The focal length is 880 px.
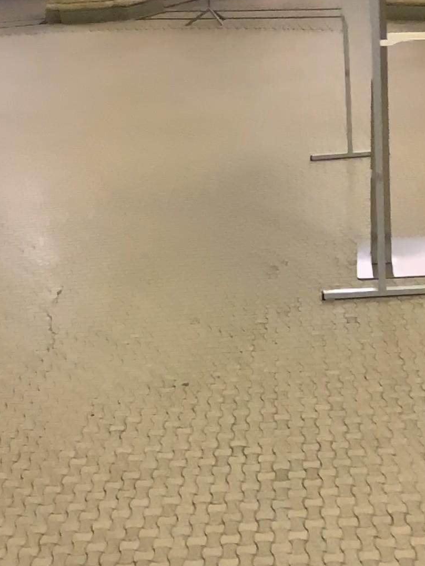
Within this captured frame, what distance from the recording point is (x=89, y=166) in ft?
16.6

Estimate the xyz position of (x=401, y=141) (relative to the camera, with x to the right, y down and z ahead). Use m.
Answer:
(1.05, -0.79, 4.88)

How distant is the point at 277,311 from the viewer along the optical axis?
3.10 meters

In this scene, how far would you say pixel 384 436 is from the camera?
2317mm

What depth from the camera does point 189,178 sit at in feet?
15.3

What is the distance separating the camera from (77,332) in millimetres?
3133

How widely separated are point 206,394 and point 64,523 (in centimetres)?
65

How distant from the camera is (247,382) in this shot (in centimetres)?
267

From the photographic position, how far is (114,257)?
3.76 meters

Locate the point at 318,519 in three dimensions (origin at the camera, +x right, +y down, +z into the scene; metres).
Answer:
(0.25, 0.56, 2.04)

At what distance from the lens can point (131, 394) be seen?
8.79ft

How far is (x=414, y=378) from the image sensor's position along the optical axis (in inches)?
101

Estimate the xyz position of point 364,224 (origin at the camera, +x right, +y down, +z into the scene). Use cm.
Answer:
(65, -25, 377)
